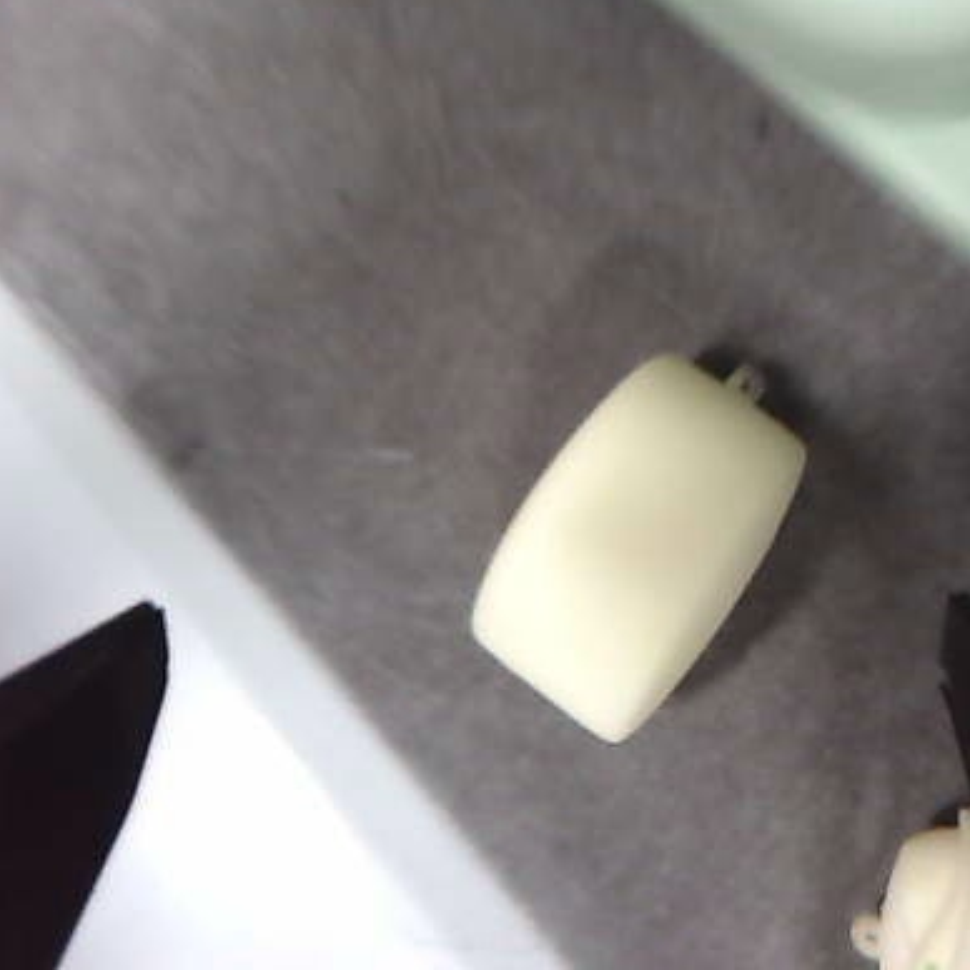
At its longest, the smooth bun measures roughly 7.0 cm.
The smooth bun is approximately 3.7 cm in width.
